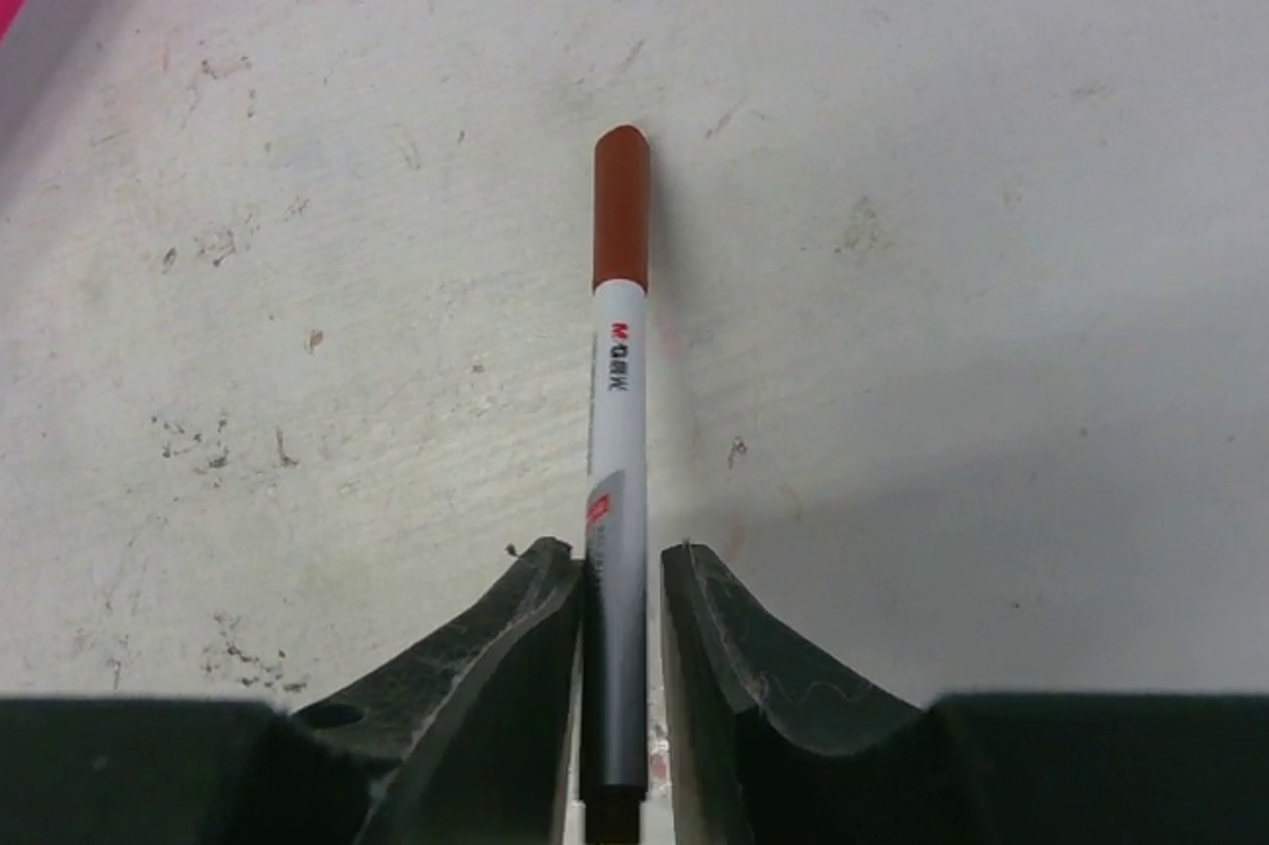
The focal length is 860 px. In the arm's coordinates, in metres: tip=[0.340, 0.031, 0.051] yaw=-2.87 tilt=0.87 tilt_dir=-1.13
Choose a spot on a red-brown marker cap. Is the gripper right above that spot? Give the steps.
Red-brown marker cap: pixel (621, 148)
Going straight down, the gripper lands at: (618, 557)
Gap right in the image ≈ -0.007 m
Gap up in the image ≈ 0.083 m
Image right, in the arm's axes = (cos(yaw), sin(yaw)) = (cos(-2.87), sin(-2.87)) = (-0.963, -0.268)
Image up, in the arm's axes = (-sin(yaw), cos(yaw)) = (0.268, -0.963)
Move = gap right × image right + gap up × image up = -0.007 × (-0.963, -0.268) + 0.083 × (0.268, -0.963) = (0.029, -0.078) m
Target = tip + move = (0.340, 0.031) + (0.029, -0.078) = (0.369, -0.047) m
Distance to move = √(0.029² + (-0.078)²) = 0.083 m
Lined up (within 0.02 m)? 0.083 ≥ 0.02, so no
